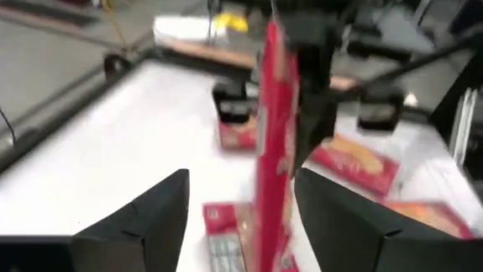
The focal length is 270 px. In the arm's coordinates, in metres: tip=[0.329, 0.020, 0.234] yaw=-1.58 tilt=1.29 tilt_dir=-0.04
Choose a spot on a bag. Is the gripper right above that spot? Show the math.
Bag: pixel (275, 149)
Where the gripper would land: below the image
Offset right in the image ≈ 0.030 m
Offset up in the image ≈ 0.056 m
Image right, in the arm's axes = (cos(yaw), sin(yaw)) = (cos(-1.58), sin(-1.58)) = (-0.009, -1.000)
Image up, in the arm's axes = (-sin(yaw), cos(yaw)) = (1.000, -0.009)
Move = offset right × image right + offset up × image up = 0.030 × (-0.009, -1.000) + 0.056 × (1.000, -0.009) = (0.056, -0.031) m
Goal = tip + move = (0.329, 0.020) + (0.056, -0.031) = (0.385, -0.011) m
Length of the move = √(0.056² + (-0.031)²) = 0.064 m
Lined up (within 0.02 m)? 0.064 ≥ 0.02, so no
